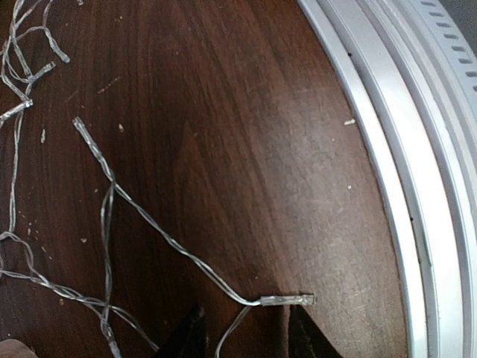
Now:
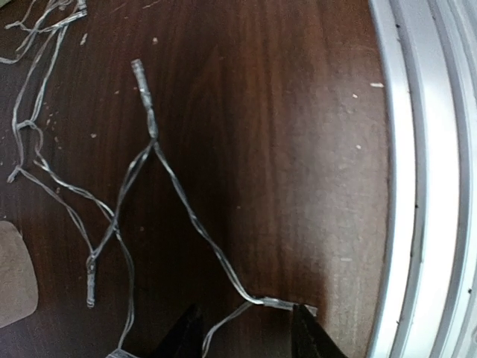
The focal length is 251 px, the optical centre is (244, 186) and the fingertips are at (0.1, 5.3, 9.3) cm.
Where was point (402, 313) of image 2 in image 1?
[427, 313]
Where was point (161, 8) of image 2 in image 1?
[117, 91]
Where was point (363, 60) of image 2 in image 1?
[331, 101]
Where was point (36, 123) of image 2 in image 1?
[17, 234]
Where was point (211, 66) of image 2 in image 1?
[188, 145]
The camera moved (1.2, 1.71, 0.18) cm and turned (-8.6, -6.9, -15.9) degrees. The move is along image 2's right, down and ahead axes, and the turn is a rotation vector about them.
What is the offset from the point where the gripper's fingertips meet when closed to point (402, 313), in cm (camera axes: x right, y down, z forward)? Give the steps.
Same point in image 1: (427, 313)
Lens distortion: too large to triangulate
Depth by eye ≈ 9.9 cm
Right of the camera ≈ 7.9 cm
Down from the camera ≈ 6.4 cm
From the fingertips = (right, down, depth) − fingertips = (7.9, 6.4, 9.9) − (0.1, 5.3, 9.3) = (7.8, 1.1, 0.6) cm
If I closed now, would that point be between the fingertips? no
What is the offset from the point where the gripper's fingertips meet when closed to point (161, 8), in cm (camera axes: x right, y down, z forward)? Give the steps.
Same point in image 1: (117, 91)
Lens distortion: too large to triangulate
Depth by eye ≈ 11.9 cm
Right of the camera ≈ -5.0 cm
Down from the camera ≈ -10.7 cm
From the fingertips = (right, down, depth) − fingertips = (-5.0, -10.7, 11.9) − (0.1, 5.3, 9.3) = (-5.1, -16.0, 2.6) cm
If I closed now, would that point be between the fingertips? no
